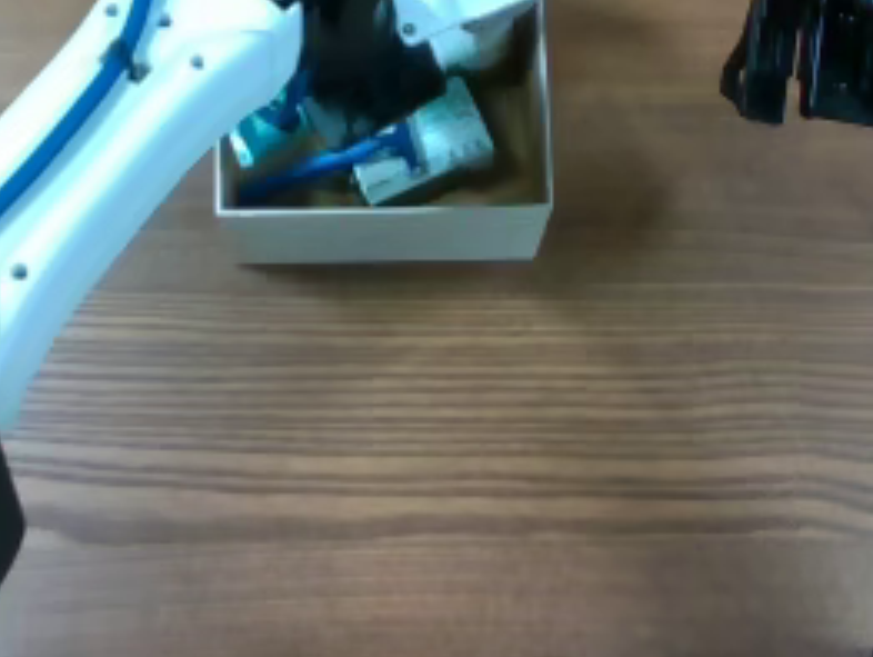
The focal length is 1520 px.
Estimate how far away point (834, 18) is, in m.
0.701
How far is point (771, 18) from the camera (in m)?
0.717
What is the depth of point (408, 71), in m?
0.696
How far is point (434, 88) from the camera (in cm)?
69.3
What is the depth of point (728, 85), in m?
0.782
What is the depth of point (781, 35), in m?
0.717
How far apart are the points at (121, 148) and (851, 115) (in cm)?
37.6
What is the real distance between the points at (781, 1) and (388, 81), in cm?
19.1
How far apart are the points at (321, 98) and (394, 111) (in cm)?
3.5
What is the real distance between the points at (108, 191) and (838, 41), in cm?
38.4
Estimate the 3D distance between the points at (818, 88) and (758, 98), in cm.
3.1
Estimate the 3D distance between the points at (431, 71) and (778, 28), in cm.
16.7
